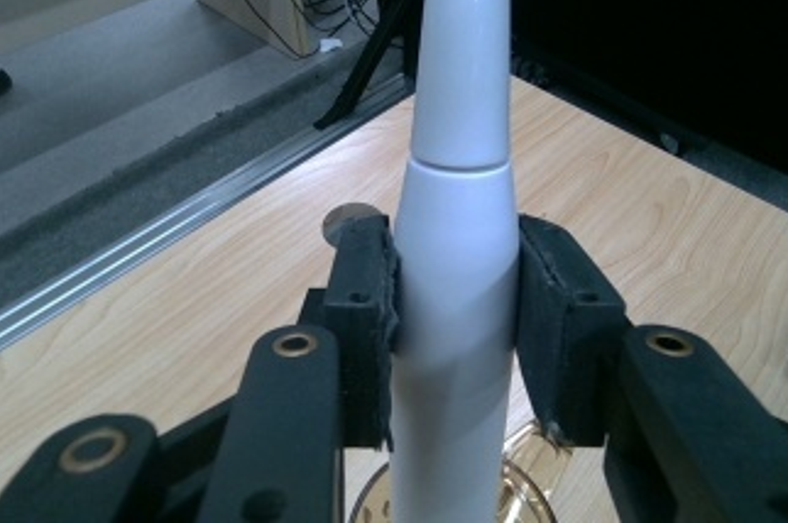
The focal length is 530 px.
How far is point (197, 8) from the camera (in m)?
1.813
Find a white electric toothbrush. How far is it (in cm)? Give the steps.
Pixel: (456, 228)
Edges: (395, 228), (517, 230)
Span in the image = sqrt((517 - 395)**2 + (230 - 228)**2) = 122 px
Real span ~ 2.1 cm
Distance = focal length * real span / span in the image = 530 * 2.1 / 122 = 9.1 cm
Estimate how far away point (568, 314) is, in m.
0.074
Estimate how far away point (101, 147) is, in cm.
136.2
